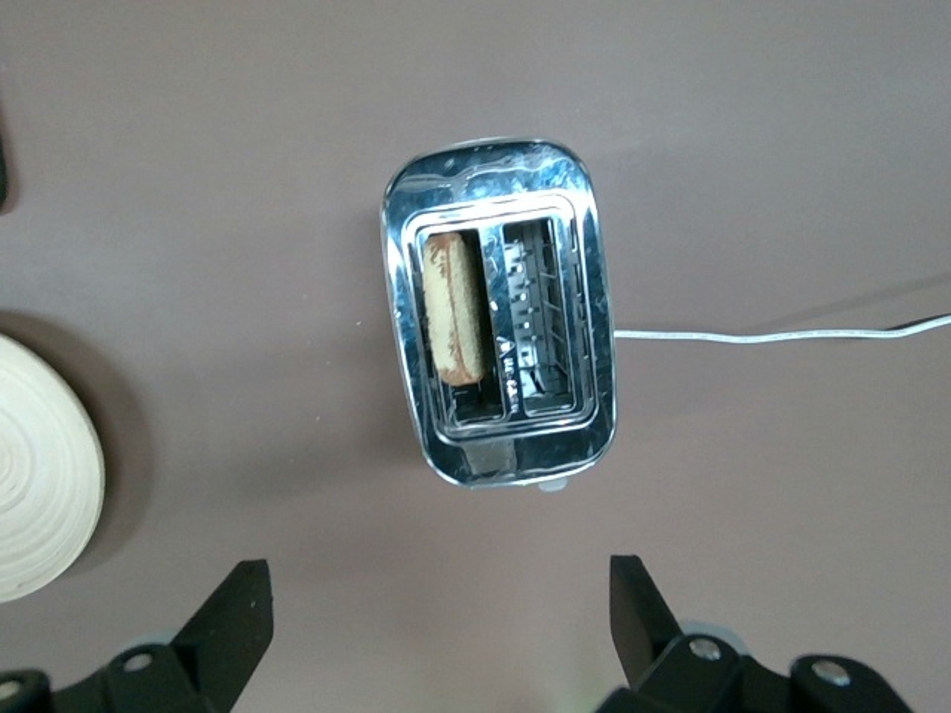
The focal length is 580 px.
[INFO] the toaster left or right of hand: Right.
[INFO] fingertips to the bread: 0.262 m.
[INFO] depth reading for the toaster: 0.407 m.
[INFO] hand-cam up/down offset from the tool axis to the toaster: Up 0.064 m.
